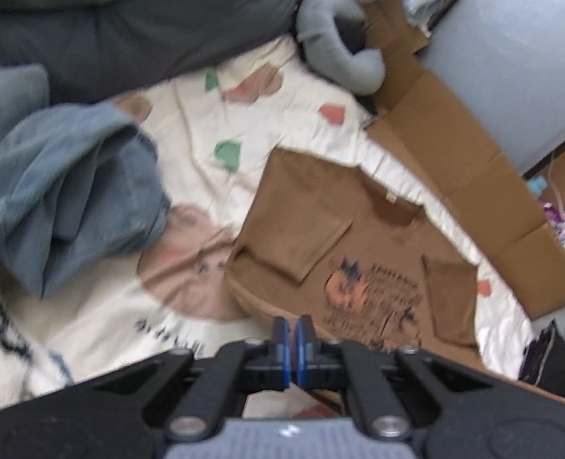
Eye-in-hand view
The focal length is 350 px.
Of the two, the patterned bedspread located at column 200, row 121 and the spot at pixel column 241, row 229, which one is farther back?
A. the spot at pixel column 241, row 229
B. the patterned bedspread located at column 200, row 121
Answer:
B
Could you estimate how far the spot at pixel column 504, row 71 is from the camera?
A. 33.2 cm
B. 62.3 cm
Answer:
B
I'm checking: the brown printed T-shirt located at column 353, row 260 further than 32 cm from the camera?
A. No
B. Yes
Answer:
B
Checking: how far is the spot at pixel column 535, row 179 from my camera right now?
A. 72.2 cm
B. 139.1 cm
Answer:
A
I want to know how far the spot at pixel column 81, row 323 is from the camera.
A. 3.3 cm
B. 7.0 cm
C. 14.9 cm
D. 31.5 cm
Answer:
D
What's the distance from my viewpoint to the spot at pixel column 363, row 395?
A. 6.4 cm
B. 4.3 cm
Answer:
A
